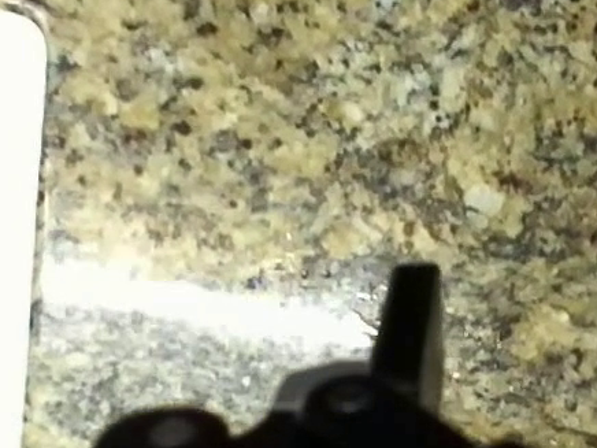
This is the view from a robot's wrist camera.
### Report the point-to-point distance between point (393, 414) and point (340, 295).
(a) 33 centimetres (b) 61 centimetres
a

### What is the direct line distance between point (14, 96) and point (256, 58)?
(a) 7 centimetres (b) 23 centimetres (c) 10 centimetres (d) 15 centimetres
c

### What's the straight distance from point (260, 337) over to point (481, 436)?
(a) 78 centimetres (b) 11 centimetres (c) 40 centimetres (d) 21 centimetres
b

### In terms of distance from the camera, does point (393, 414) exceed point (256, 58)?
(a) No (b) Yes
a

